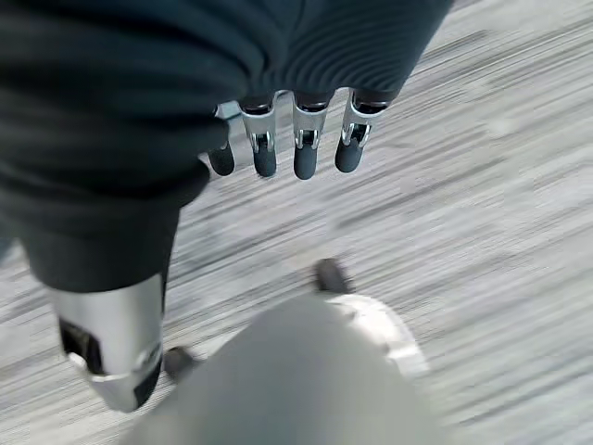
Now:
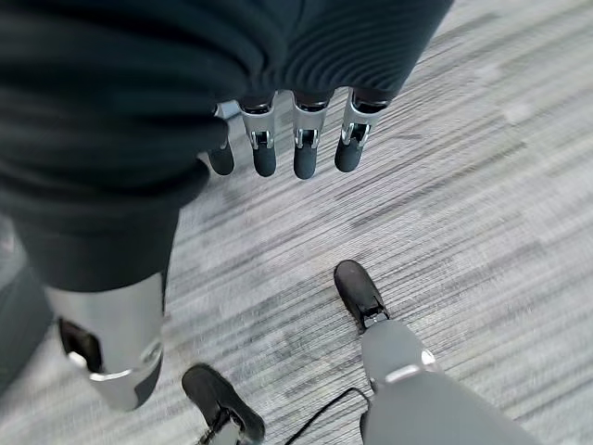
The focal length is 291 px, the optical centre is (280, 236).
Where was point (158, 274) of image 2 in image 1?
on the gripper
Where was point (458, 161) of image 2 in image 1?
[440, 171]
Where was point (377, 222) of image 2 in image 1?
[359, 224]
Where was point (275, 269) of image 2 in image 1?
[260, 262]
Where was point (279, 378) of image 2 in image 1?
hidden
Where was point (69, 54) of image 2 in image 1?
on the gripper
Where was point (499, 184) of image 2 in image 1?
[477, 195]
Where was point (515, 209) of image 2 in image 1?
[490, 220]
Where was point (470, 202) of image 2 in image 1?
[448, 211]
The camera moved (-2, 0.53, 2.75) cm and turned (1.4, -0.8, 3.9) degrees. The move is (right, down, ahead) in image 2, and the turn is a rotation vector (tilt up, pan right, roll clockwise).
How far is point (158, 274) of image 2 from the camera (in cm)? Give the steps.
Match in image 1: it moves with the camera, so can't triangulate
Depth ~ 7.1 cm
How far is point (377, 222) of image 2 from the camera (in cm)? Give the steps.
Match in image 1: (359, 224)
Lens distortion: small
With the camera's turn undone = (359, 224) rotated by (-1.4, 0.8, -3.9) degrees = (363, 226)
Disparity in x = 363 - 377 = -14 px
Pixels from centre = 363 - 280 = 83 px
Depth = (focal length * move right - pixels from centre * move ahead) / disparity = (291 * (-2) - 83 * 2.75) / (-14) = (-582 - 228.25) / (-14) = -810.25 / (-14) = 57.9 cm
